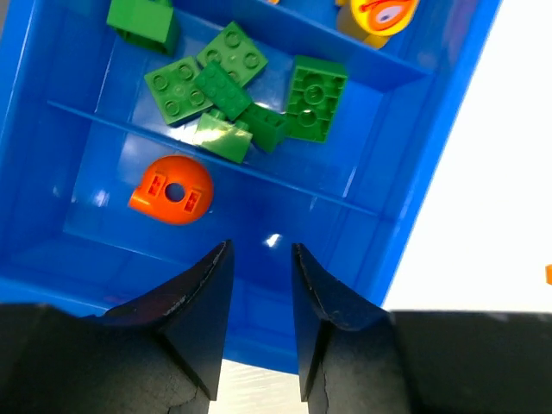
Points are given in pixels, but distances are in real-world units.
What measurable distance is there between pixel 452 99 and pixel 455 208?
0.129m

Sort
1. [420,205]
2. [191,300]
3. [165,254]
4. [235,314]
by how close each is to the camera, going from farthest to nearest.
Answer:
[165,254] → [235,314] → [420,205] → [191,300]

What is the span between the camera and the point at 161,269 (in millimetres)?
224

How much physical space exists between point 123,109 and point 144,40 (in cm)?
4.4

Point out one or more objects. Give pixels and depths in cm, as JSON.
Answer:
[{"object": "blue bin", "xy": [411, 215], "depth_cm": 17.0}]

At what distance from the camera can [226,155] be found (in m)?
0.199

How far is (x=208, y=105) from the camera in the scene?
203 mm

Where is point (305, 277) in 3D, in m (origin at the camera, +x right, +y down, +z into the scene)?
(0.010, 0.021, 0.104)

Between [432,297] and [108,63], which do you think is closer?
[108,63]

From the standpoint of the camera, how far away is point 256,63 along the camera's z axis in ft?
0.661

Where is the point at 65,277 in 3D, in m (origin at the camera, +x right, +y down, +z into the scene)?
(-0.106, 0.035, 0.170)

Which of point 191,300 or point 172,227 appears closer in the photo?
point 191,300

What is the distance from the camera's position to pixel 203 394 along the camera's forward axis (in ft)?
0.339

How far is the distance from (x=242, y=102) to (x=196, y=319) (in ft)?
0.461

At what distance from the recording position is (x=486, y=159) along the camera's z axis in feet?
0.862

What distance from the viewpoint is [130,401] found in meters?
0.060

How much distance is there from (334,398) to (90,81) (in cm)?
20.9

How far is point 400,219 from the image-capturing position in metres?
0.170
